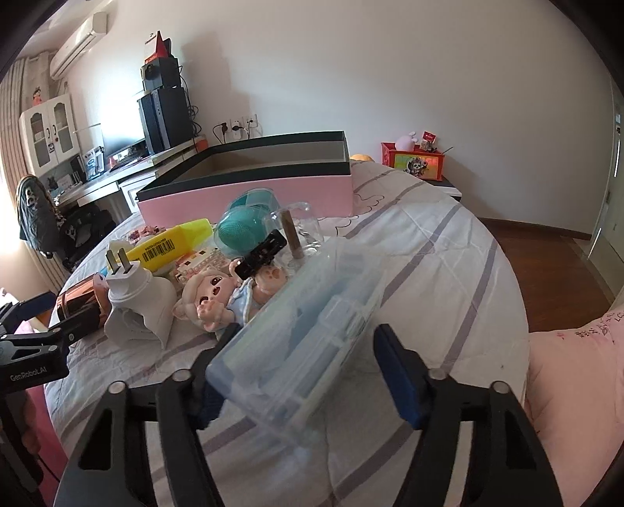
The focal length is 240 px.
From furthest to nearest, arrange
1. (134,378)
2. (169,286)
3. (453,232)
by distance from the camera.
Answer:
1. (453,232)
2. (169,286)
3. (134,378)

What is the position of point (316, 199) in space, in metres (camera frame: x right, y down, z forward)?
(0.009, -0.069, 0.240)

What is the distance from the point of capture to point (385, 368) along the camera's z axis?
0.301 ft

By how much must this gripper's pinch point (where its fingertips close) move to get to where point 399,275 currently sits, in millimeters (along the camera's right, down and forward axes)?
(67, -31, 40)

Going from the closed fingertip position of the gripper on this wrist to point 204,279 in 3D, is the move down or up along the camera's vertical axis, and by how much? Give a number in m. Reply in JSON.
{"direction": "up", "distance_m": 0.029}

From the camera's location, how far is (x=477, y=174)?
4.108 feet

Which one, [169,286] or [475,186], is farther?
[475,186]

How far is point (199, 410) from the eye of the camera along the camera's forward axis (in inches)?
2.36

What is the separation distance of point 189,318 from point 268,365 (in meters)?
0.09

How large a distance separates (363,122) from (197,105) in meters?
1.04

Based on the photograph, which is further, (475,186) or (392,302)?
(475,186)

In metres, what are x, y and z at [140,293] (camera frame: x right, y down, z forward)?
(-0.108, 0.017, 0.128)

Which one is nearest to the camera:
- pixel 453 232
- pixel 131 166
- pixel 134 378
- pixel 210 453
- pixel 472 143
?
pixel 210 453

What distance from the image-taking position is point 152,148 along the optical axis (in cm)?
102.1

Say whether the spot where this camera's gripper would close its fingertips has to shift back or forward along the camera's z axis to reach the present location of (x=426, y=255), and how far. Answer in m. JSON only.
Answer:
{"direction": "forward", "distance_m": 0.054}

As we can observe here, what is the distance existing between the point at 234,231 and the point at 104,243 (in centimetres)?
26.9

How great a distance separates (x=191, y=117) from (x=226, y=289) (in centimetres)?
160.4

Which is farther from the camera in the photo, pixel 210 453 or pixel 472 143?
pixel 472 143

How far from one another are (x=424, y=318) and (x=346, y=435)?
0.279 feet

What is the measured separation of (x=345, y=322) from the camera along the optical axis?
0.293 ft

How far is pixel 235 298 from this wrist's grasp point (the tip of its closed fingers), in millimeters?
46

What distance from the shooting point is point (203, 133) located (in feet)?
4.18

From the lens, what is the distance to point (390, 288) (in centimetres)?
16.0

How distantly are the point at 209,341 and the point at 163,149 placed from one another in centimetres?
136.3

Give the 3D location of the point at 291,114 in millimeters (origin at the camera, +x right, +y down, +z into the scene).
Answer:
(-91, -886, 1198)

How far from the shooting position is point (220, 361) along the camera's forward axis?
2.80 inches

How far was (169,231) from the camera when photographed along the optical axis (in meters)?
0.18
